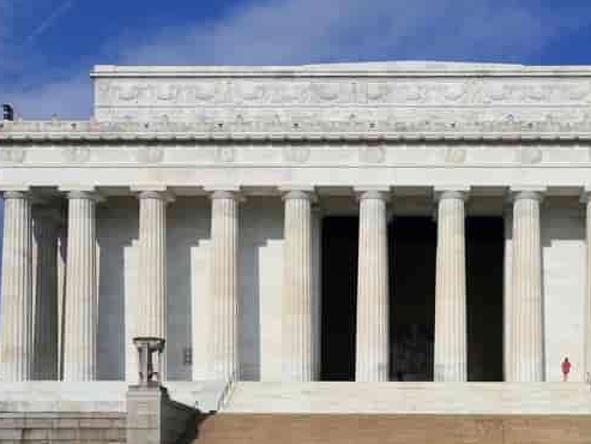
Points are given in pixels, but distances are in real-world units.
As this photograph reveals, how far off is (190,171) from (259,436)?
17.4 metres

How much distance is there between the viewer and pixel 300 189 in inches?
2257

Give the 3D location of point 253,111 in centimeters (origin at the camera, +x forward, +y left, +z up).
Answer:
(6050, 180, 480)

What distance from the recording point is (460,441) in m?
42.3

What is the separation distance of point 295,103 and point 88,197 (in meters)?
9.69

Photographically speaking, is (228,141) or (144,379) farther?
(228,141)

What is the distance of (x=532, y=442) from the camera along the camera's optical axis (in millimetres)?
41899

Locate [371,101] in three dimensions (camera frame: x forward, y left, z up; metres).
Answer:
(60.00, -3.27, 5.21)

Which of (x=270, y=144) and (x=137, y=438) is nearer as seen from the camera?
(x=137, y=438)

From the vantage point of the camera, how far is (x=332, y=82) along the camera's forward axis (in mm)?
60287

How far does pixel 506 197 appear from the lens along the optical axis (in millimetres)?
57673

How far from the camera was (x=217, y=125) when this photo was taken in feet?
188

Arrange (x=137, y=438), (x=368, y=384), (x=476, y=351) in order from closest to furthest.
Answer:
1. (x=137, y=438)
2. (x=368, y=384)
3. (x=476, y=351)

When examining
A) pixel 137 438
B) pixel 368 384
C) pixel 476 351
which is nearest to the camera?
pixel 137 438

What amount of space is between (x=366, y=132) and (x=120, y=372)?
49.1 ft

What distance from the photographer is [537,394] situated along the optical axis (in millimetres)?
51718

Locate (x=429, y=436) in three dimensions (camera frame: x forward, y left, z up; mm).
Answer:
(42890, -4169, -6665)

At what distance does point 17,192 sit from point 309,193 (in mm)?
11989

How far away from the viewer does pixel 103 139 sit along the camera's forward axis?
190 ft

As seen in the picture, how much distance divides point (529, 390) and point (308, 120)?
1515 centimetres

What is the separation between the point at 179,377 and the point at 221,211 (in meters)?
7.43

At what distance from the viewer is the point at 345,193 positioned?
193 feet
